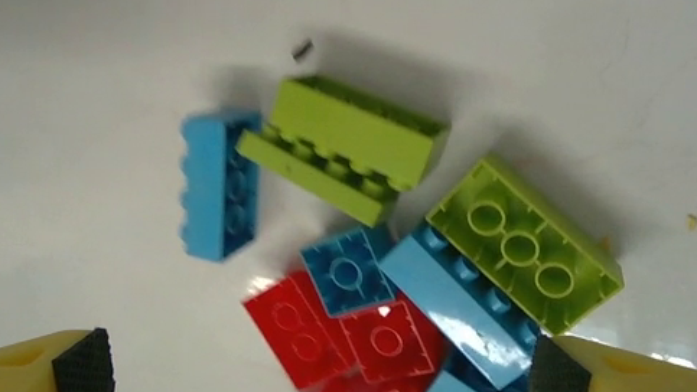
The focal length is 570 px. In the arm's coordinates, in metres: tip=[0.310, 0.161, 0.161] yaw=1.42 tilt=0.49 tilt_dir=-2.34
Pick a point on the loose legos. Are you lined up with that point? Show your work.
Loose legos: pixel (352, 273)
Spot straight below the gripper: (458, 187)
Gap right in the image ≈ -0.041 m
Gap up in the image ≈ -0.042 m
Image right, in the arm's axes = (cos(yaw), sin(yaw)) = (cos(1.42), sin(1.42)) = (0.150, 0.989)
Image up, in the arm's axes = (-sin(yaw), cos(yaw)) = (-0.989, 0.150)
Move = gap right * image right + gap up * image up = -0.041 * (0.150, 0.989) + (-0.042) * (-0.989, 0.150) = (0.035, -0.047) m
New position = tip + move = (0.310, 0.161) + (0.035, -0.047) = (0.345, 0.114) m
Length of the move = sqrt(0.035^2 + (-0.047)^2) = 0.059 m
Lined up (within 0.02 m)? 0.059 >= 0.02, so no
